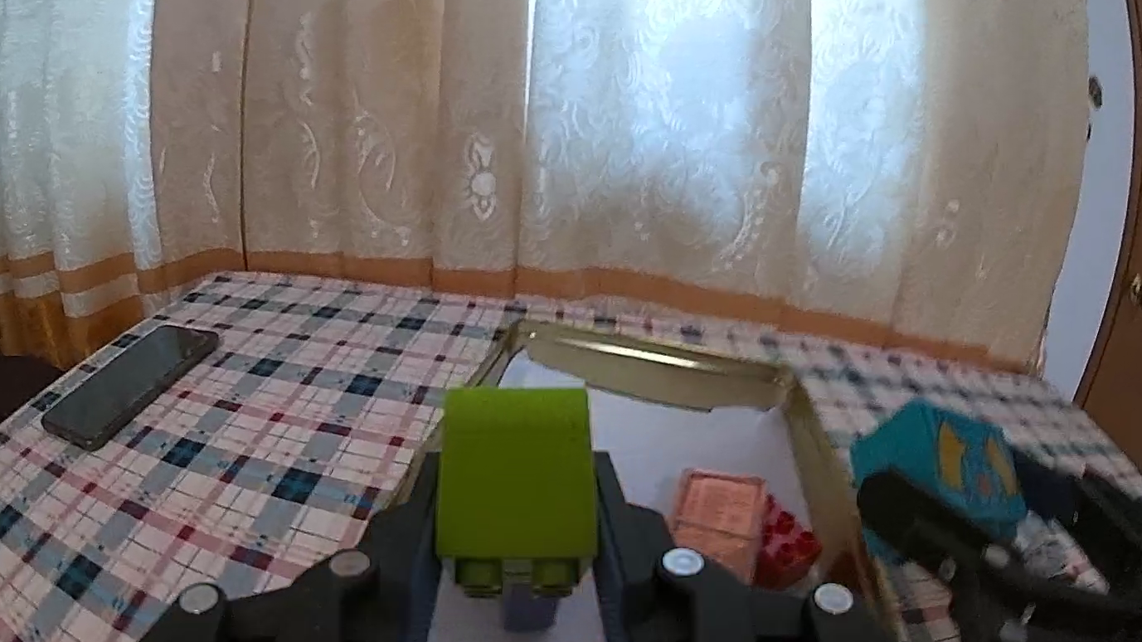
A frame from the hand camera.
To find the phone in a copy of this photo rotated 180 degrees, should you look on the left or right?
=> right
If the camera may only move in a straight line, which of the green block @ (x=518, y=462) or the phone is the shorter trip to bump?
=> the green block
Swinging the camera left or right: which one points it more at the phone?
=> left
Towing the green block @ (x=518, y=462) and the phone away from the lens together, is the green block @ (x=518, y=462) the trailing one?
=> yes
